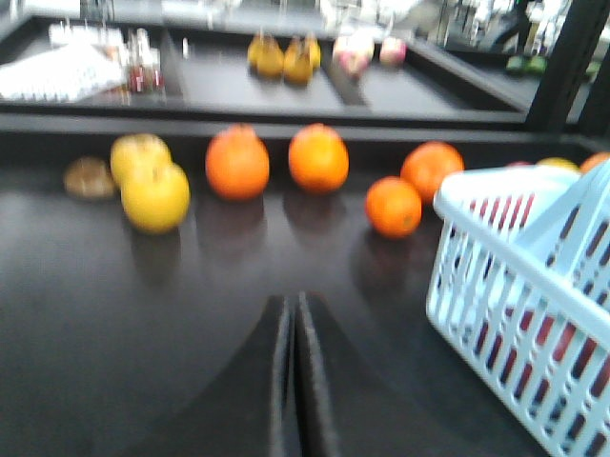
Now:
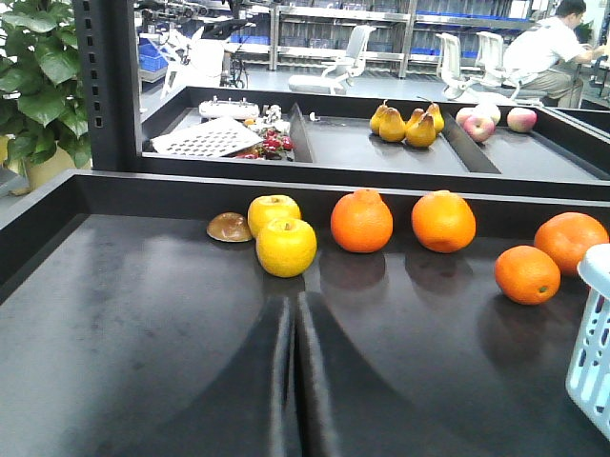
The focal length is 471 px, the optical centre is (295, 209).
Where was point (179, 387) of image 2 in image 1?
[34, 368]
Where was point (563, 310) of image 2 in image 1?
[423, 238]
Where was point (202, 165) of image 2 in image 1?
[54, 105]
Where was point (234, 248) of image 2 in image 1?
[96, 201]
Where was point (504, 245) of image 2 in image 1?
[373, 179]
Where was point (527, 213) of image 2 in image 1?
[393, 147]
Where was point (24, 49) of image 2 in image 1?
out of view
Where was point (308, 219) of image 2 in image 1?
[181, 165]
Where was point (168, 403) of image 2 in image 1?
[21, 388]
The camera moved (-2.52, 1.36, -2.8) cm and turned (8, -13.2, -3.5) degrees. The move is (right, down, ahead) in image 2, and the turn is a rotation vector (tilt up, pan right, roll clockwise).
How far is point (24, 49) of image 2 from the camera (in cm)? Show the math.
In image 1: out of view, so can't triangulate
Estimated depth ≈ 195.6 cm
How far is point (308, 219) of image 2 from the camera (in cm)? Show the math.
In image 1: (181, 165)
Lens distortion: small
Corrected for the turn = (181, 165) rotated by (-8, 13.2, 3.5) degrees = (293, 228)
Parallax in x = 293 − 308 = -15 px
Pixels from centre = 293 − 295 = -2 px
Depth = (focal length × move right − pixels from centre × move ahead) / parallax = (471 × (-2.52) − (-2) × (-2.8)) / (-15) = (-1186.92 − 5.6) / (-15) = -1192.52 / (-15) = 79.5 cm
